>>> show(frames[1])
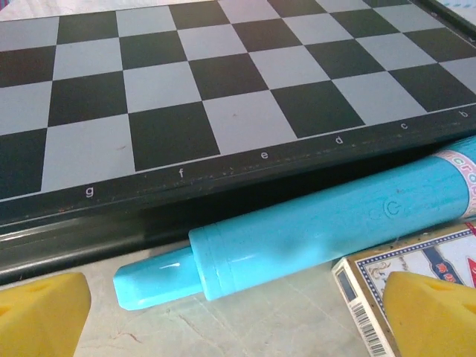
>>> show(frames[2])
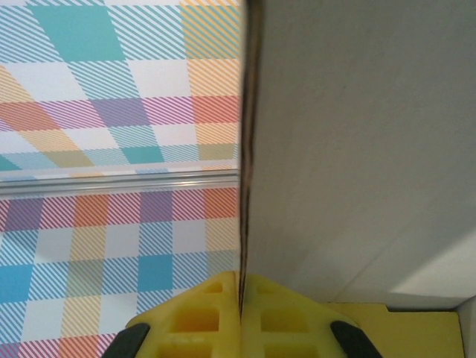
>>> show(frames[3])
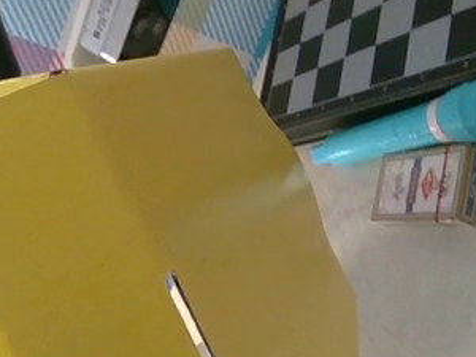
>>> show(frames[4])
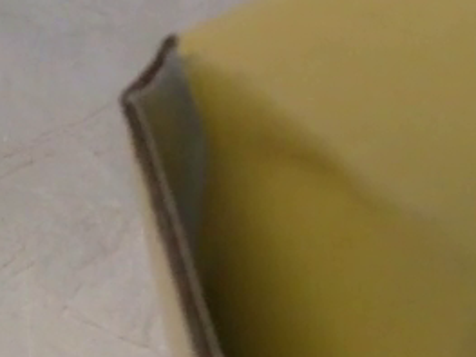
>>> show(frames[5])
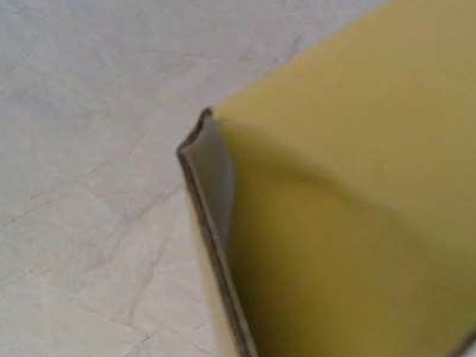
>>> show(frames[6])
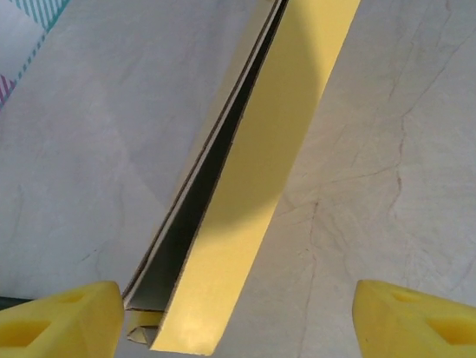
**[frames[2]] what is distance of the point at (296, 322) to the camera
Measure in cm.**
7.1

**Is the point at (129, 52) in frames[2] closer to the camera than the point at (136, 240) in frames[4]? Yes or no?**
no

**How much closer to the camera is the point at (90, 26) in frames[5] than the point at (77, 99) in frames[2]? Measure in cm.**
17.9

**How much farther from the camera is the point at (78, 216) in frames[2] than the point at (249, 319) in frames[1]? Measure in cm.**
65.1

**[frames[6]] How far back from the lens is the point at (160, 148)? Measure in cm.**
30.3

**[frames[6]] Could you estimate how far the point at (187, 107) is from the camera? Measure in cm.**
30.7

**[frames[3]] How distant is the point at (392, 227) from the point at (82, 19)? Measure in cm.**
35.5

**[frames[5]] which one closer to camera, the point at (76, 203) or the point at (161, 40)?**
point at (76, 203)

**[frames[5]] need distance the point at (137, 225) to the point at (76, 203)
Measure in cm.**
4.3

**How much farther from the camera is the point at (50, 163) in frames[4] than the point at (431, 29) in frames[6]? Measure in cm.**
6.0

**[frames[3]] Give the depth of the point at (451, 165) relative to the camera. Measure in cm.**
49.4

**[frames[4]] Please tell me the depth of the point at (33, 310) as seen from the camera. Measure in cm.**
29.4

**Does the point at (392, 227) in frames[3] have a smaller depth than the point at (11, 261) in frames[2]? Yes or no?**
yes

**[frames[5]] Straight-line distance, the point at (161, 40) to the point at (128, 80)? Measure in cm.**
4.4

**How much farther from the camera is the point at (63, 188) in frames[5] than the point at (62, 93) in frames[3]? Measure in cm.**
19.0

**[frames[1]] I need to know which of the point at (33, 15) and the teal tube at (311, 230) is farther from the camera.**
point at (33, 15)

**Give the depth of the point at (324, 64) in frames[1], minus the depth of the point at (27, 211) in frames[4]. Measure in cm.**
-11.1

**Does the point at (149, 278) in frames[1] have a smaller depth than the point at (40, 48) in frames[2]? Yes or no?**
yes

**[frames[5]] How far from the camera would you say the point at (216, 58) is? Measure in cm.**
38.0

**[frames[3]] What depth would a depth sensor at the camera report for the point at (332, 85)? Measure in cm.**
61.2

